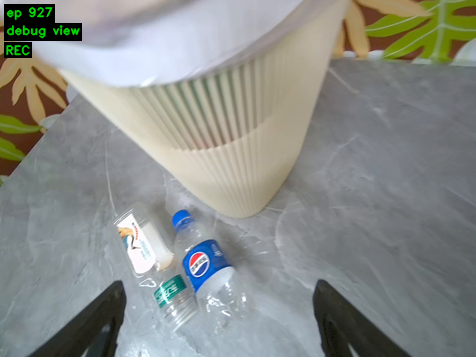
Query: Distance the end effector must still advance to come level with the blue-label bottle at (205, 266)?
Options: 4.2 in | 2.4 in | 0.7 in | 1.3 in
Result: 4.2 in
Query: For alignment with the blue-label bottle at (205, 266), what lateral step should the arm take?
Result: left by 0.5 in
